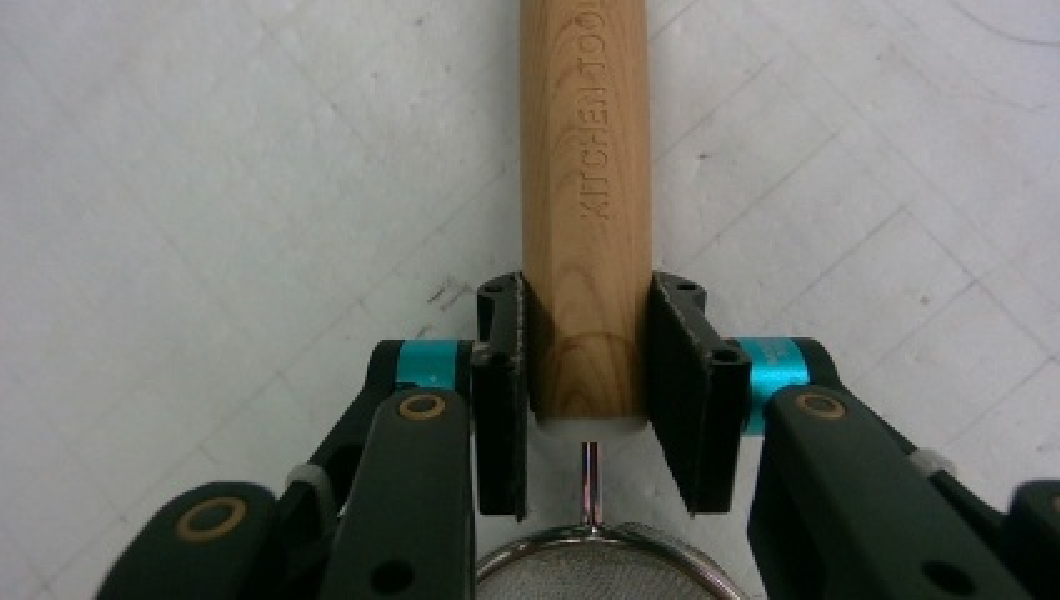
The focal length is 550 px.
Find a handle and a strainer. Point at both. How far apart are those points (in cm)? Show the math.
Handle: at (586, 156), depth ≈ 8.5 cm
Strainer: at (583, 561), depth ≈ 8.7 cm
Difference across the image ≈ 6.5 cm
Depth difference = 8.7 - 8.5 = 0.2 cm
Distance = sqrt(difference across the image^2 + depth difference^2) = sqrt(6.5^2 + 0.2^2) = 6.5 cm
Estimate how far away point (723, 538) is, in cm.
10.3
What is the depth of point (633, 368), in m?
0.08
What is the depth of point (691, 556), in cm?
9.0
